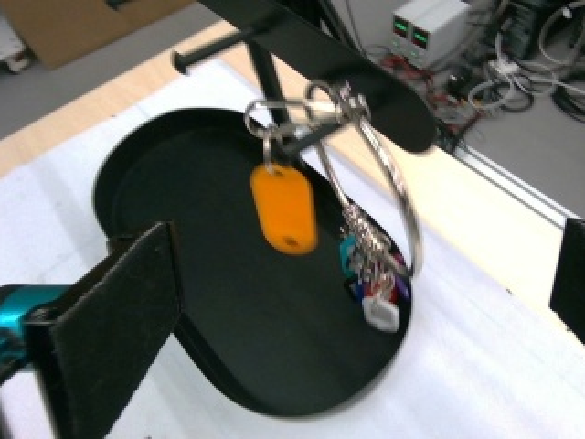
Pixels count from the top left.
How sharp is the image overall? Slightly blurry
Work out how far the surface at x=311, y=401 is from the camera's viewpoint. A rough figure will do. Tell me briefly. Depth: 25 centimeters.
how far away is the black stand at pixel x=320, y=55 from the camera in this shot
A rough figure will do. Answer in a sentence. Its depth is about 14 centimeters.
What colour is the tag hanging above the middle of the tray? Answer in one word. Orange
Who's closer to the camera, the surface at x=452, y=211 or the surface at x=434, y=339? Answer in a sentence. It looks like the surface at x=434, y=339 is nearer.
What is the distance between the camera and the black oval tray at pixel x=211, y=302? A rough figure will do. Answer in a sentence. I'd say 30 centimeters.
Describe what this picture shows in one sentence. Keys or tags on metal rings hang from a black stand with an oval base on a table, with gripper fingers at the edges and electronic equipment and cables in the background.
